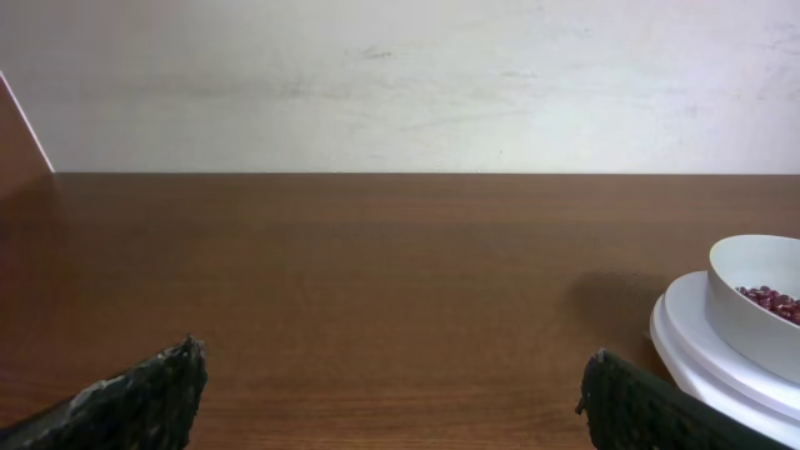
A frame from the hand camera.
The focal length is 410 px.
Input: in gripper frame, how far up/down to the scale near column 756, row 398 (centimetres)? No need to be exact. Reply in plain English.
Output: In gripper coordinates, the vertical correction needed to align with the scale near column 756, row 398 is 13cm down.
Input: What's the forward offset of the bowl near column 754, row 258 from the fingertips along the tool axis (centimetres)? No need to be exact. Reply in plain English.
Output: Depth-wise, along the approach, the bowl near column 754, row 258 lies in front of the fingers by 19cm.
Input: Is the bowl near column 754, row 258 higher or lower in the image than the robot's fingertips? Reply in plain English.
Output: The bowl near column 754, row 258 is higher in the image.
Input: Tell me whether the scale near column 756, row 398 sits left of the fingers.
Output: no
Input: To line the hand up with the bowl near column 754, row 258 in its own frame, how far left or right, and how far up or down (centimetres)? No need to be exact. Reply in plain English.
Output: To center the bowl near column 754, row 258 on the tool axis, the gripper moves 27cm right and 8cm down.
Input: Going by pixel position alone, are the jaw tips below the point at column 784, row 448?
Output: No.
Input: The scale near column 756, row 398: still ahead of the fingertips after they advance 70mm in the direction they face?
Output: yes
